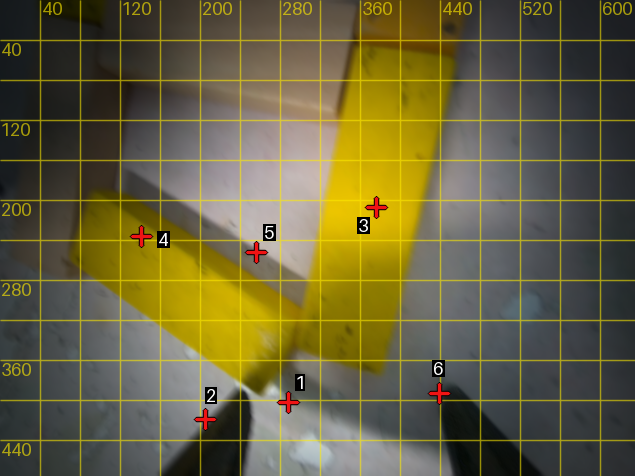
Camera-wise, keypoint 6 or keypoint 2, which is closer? Keypoint 6.
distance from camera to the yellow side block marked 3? 8.1 cm.
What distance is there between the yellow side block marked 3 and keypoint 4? 8.5 cm.
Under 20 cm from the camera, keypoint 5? Yes.
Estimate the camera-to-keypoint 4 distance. 10.3 cm.
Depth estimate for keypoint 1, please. 10.8 cm.
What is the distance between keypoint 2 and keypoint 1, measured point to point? 4.0 cm.
